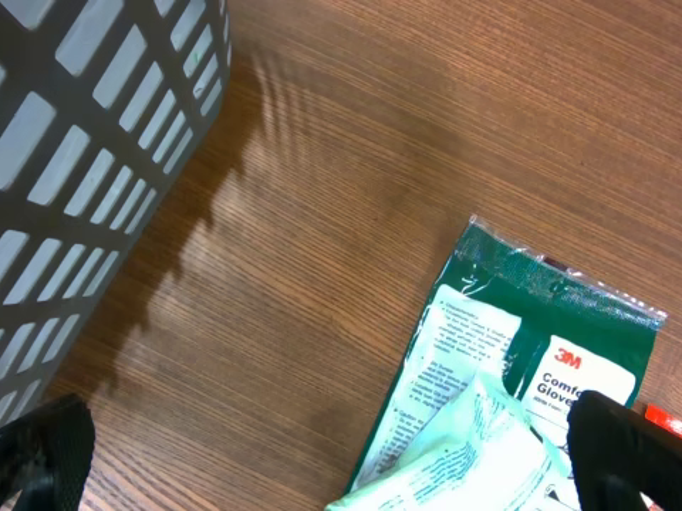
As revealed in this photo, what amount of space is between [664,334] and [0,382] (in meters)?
0.358

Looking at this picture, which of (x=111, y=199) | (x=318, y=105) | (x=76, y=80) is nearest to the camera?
(x=76, y=80)

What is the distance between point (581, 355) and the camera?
0.892 ft

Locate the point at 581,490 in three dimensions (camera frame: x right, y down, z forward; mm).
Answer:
(46, 45, 88)

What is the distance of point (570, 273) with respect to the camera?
0.290m

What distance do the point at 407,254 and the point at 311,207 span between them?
66 mm

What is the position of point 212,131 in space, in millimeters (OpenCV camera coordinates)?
(-82, -79, 291)

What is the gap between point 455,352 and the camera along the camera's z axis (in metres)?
0.269

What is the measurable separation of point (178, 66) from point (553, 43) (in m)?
0.254

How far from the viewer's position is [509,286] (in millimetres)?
280

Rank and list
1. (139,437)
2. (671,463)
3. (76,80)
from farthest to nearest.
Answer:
(139,437) > (76,80) > (671,463)

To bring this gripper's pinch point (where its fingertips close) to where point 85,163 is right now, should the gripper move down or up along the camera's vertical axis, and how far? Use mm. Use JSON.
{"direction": "up", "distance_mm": 65}

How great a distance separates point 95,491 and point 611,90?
1.347 ft

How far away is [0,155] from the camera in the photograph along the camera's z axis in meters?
0.115

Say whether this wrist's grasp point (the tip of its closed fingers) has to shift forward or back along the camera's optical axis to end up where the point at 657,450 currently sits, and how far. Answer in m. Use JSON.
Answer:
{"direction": "back", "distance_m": 0.024}

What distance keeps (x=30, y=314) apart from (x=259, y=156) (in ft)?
0.522

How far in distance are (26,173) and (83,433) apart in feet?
0.274

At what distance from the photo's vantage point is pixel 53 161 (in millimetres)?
137

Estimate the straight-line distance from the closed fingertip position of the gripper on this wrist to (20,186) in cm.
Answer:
10.9

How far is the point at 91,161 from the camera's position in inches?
6.21

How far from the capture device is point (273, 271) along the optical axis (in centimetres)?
28.2

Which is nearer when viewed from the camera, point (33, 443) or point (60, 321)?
point (33, 443)

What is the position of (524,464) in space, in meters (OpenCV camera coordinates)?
(0.091, 0.103, 0.227)

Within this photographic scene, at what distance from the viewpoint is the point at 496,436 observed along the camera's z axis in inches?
9.06

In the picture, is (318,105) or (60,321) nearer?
(60,321)

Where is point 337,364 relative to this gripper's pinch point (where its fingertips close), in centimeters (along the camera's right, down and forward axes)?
(0.0, 3.1, 18.2)

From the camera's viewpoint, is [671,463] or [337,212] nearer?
[671,463]
